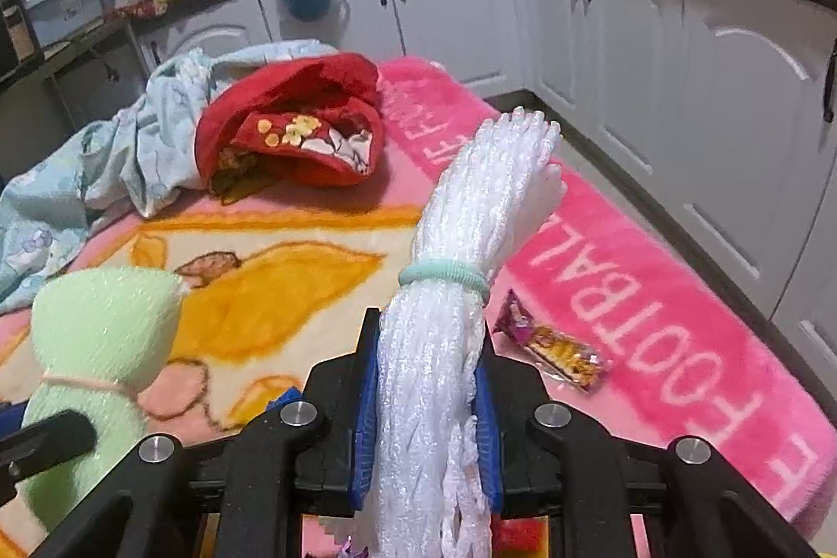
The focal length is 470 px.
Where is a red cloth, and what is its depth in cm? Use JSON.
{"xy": [307, 114], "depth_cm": 45.4}
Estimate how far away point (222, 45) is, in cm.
133.3
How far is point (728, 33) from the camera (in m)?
0.638
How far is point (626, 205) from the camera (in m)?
1.204
